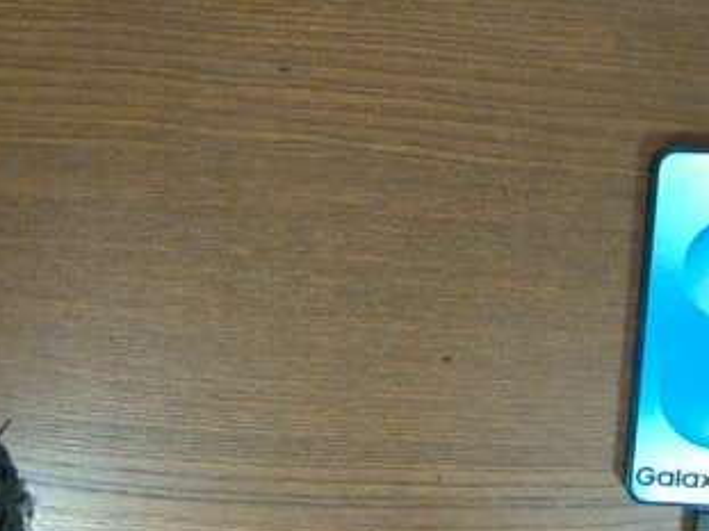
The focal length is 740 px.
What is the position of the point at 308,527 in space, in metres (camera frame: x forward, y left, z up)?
(0.353, 0.021, -0.122)

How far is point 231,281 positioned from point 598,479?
7.48 inches

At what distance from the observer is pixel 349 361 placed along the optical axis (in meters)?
0.338

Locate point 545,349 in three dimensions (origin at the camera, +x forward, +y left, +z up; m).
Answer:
(0.331, -0.086, -0.037)

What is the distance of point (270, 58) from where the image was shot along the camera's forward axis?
1.042 feet

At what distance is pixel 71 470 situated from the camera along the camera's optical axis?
357 mm

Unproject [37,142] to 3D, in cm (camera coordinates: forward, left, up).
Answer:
(33.1, 14.0, 5.5)

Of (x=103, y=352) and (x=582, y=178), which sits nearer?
(x=582, y=178)

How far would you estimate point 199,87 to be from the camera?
1.057 ft

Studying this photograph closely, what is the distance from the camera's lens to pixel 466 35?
310 mm

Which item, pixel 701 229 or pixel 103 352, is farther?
pixel 103 352

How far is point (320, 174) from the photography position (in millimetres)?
325

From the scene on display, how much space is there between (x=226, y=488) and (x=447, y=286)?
0.140m

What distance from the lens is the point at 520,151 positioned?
1.039 feet

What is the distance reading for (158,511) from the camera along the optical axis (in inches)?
14.08

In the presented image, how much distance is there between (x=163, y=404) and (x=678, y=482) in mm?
235

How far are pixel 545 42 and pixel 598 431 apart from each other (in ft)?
0.575

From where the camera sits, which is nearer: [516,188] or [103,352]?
[516,188]

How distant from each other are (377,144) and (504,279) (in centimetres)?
8.2

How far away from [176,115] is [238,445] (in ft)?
0.501

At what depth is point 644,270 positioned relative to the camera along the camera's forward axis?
1.043ft
